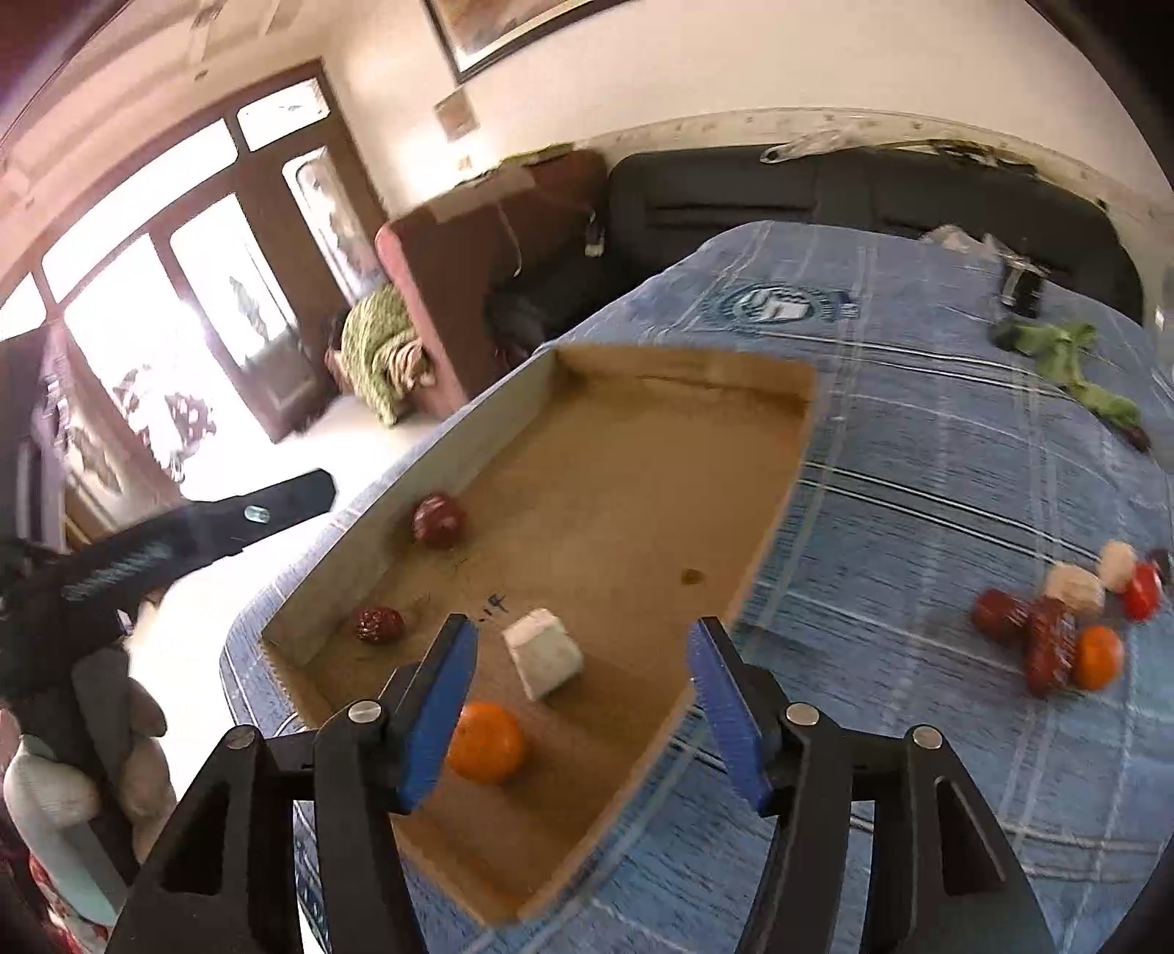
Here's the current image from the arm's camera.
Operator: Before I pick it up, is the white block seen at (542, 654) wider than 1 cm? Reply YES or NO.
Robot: YES.
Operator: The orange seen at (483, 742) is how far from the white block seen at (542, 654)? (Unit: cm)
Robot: 4.0
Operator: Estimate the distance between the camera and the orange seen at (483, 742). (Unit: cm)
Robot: 14.5
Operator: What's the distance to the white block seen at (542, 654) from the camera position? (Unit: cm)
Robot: 16.2
